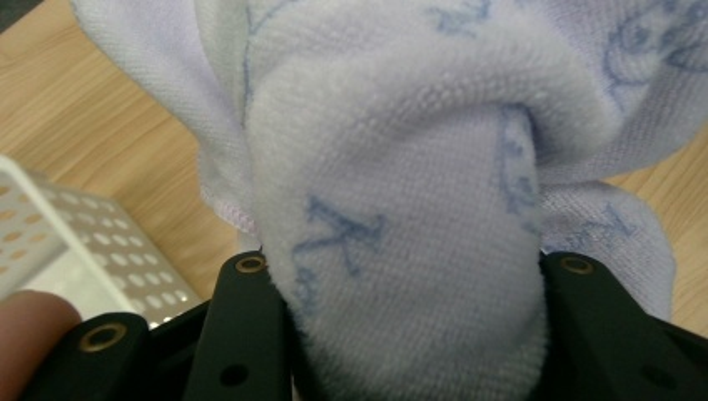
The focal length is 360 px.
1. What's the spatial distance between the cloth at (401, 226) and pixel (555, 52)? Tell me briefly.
Around 1.7 inches, point to point.
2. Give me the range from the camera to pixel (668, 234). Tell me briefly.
Approximately 9.3 inches.
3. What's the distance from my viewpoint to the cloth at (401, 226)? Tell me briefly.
Close to 2.6 inches.
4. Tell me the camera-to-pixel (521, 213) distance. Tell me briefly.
Close to 2.7 inches.
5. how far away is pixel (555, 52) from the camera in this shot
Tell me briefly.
Pixel (555, 52) sits about 2.6 inches away.
